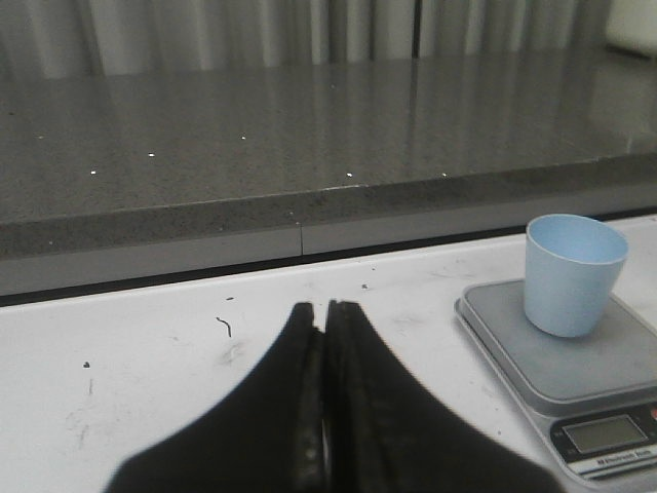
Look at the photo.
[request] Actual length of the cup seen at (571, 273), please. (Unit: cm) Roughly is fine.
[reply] close to 10 cm
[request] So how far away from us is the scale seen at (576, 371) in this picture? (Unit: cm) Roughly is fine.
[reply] 39 cm or so.
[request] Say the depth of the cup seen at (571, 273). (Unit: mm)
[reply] The depth is 384 mm.
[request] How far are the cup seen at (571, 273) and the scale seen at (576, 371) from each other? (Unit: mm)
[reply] The distance is about 77 mm.
